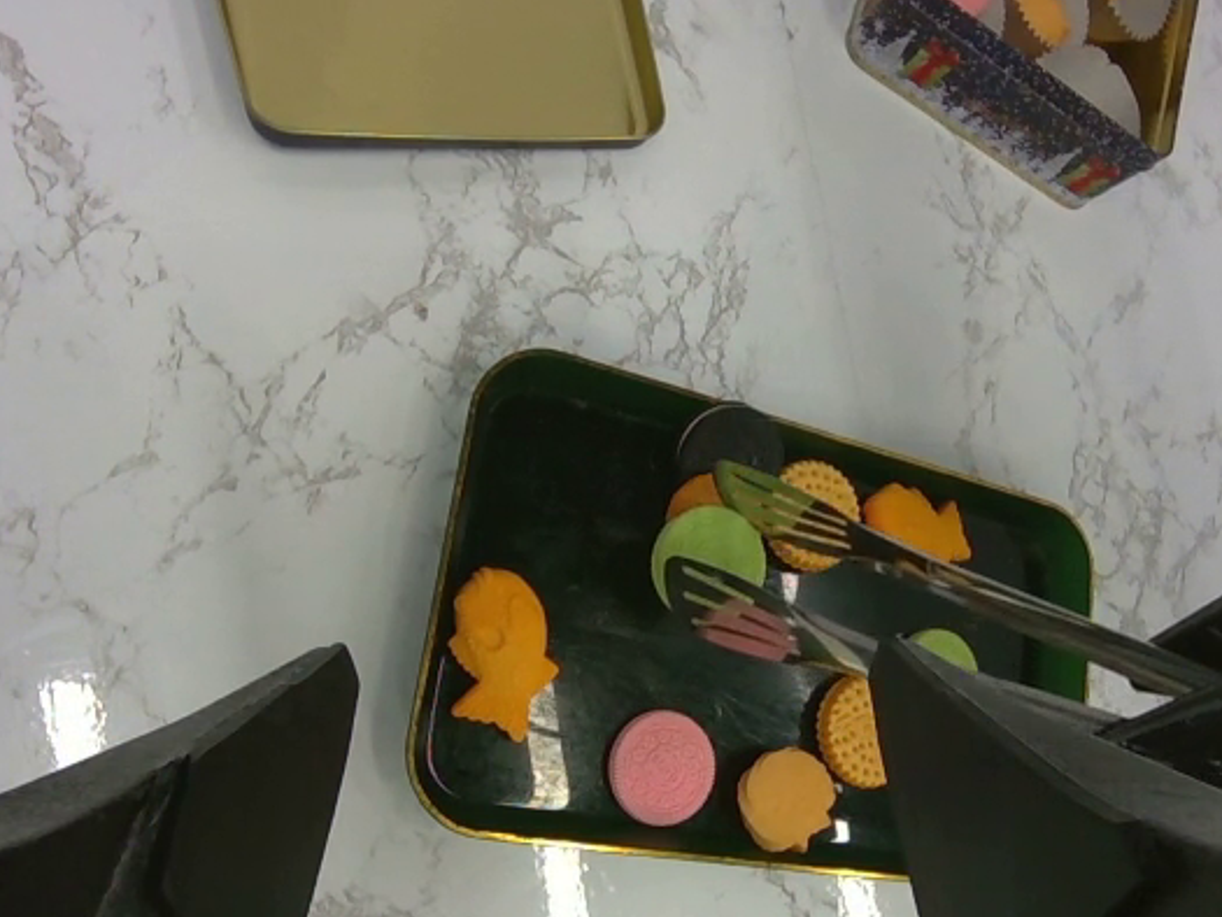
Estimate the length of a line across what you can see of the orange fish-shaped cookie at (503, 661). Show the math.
Real size ≈ 5.9 cm
Edge pixels: (500, 570), (506, 731)
Size in the image = √((506 − 500)² + (731 − 570)²) = 161 px
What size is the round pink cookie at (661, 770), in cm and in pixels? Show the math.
Real size ≈ 4.4 cm
Edge pixels: (661, 711), (661, 825)
Size in the image = 825 − 711 = 114 px
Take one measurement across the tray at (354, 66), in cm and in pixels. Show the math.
Real size ≈ 17.3 cm
Edge pixels: (238, 67), (655, 67)
Size in the image = 655 − 238 = 417 px
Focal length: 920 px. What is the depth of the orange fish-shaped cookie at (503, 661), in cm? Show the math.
Depth = focal length × real size ÷ size in the image = 920 × 5.9 ÷ 161 = 33.7 cm
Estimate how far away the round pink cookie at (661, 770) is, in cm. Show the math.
Depth = focal length × real size ÷ size in the image = 920 × 4.4 ÷ 114 = 35.5 cm
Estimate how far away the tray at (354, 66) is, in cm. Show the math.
Depth = focal length × real size ÷ size in the image = 920 × 17.3 ÷ 417 = 38.2 cm
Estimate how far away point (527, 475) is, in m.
0.361
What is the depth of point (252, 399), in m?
0.328
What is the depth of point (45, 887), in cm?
7.0
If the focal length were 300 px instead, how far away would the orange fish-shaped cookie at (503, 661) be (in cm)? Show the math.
Depth = focal length × real size ÷ size in the image = 300 × 5.9 ÷ 161 = 11.0 cm
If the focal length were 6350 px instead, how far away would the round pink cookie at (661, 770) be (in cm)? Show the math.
Depth = focal length × real size ÷ size in the image = 6350 × 4.4 ÷ 114 = 245.1 cm
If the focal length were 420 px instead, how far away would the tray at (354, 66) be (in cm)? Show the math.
Depth = focal length × real size ÷ size in the image = 420 × 17.3 ÷ 417 = 17.4 cm
